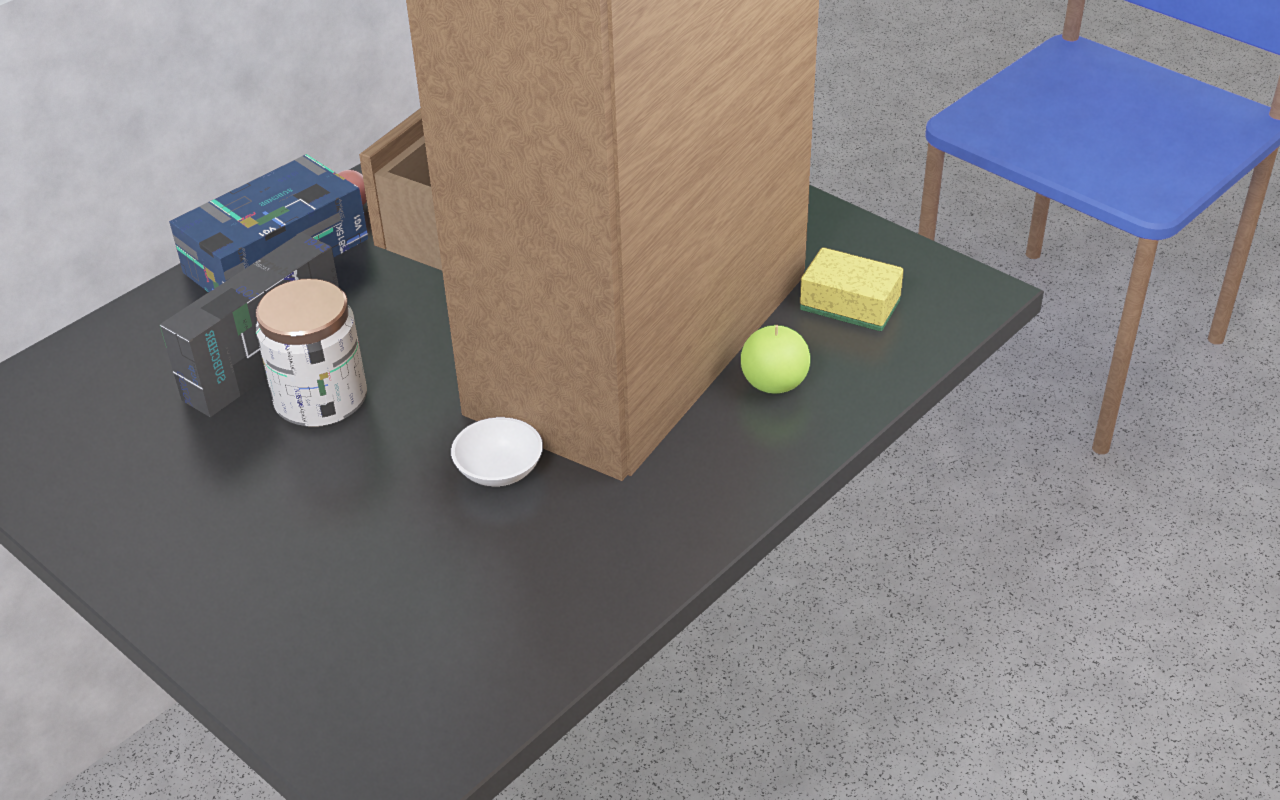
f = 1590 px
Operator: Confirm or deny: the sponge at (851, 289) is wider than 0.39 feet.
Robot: No
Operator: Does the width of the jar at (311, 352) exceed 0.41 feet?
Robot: No
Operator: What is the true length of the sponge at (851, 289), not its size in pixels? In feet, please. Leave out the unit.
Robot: 0.3
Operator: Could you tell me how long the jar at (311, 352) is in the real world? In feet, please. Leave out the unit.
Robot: 0.4
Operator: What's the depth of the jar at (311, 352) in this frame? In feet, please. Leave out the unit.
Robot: 4.5
